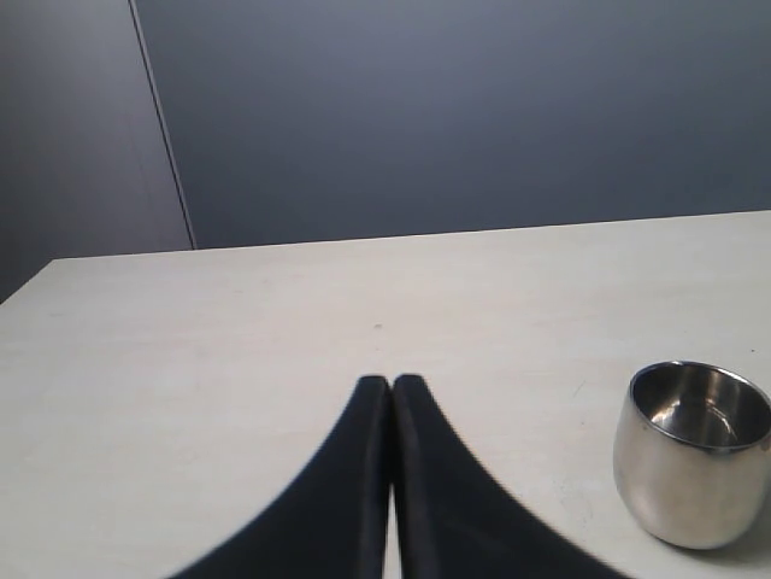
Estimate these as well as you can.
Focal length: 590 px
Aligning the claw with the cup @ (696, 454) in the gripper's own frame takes 15.5cm to the right and 12.2cm down.
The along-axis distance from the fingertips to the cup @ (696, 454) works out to 14.6cm.
